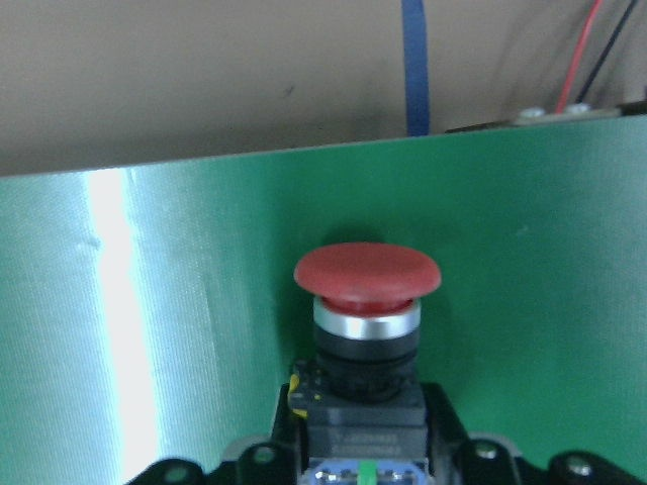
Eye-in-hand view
### At what distance from the camera does the red button at (367,271) appear? No need to be exact. Don't guess: give "NOT_FOUND" if it isn't shown.
Its depth is about 13 cm.

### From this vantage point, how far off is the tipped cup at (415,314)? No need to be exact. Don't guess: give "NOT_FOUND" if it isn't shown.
NOT_FOUND

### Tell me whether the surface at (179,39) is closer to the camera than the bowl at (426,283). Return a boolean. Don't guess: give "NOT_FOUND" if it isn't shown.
NOT_FOUND

